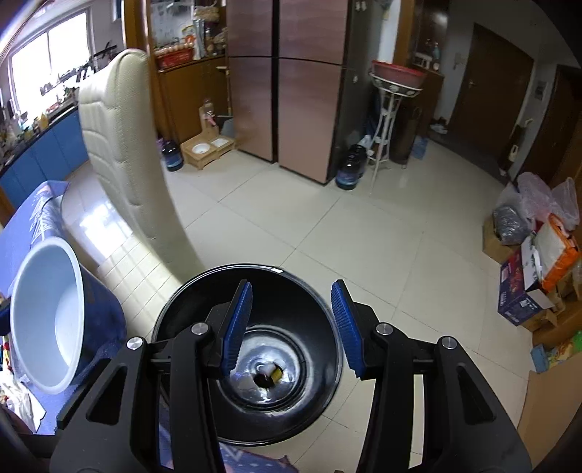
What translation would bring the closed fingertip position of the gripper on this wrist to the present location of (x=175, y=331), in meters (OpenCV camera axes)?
(-0.150, 0.089, 0.115)

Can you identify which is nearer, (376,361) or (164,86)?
(376,361)

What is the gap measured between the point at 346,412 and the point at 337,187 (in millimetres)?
1311

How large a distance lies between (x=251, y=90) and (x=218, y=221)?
879 mm

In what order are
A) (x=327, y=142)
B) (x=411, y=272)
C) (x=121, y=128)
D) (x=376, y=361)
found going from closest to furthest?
(x=376, y=361), (x=121, y=128), (x=411, y=272), (x=327, y=142)

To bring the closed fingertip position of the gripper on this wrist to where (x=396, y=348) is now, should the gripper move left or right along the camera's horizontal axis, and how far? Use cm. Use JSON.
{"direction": "right", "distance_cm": 3.5}

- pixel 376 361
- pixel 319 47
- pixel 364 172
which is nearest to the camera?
pixel 376 361

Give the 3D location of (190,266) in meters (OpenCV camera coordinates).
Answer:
(-0.181, 0.059, 0.375)

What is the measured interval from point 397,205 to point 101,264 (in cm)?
162.0

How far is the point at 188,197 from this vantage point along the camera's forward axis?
1.378 meters

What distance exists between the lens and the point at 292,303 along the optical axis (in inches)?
11.23

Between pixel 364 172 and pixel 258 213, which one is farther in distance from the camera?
pixel 364 172

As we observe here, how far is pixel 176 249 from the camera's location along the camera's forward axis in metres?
0.328

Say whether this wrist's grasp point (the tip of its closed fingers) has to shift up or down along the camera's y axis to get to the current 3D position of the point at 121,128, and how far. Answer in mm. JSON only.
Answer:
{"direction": "up", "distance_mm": 145}

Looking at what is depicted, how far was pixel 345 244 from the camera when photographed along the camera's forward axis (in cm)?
117.4

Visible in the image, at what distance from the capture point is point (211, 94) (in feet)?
4.855

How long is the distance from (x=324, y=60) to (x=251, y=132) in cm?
80.4

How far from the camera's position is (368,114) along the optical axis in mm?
1457

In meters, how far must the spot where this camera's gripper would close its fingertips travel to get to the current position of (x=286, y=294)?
0.159

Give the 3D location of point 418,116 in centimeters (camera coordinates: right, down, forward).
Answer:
(101.4, -92.5, 138.2)

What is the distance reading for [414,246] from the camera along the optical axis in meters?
1.181

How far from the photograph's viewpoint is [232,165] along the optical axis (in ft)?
5.274

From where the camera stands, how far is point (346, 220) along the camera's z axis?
1.287m

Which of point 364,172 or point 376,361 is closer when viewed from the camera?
point 376,361

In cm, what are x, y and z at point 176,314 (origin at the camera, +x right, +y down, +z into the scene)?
(-14.3, 10.1, 24.3)

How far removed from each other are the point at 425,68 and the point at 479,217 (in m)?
1.784

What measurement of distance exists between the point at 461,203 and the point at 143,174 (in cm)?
206.9
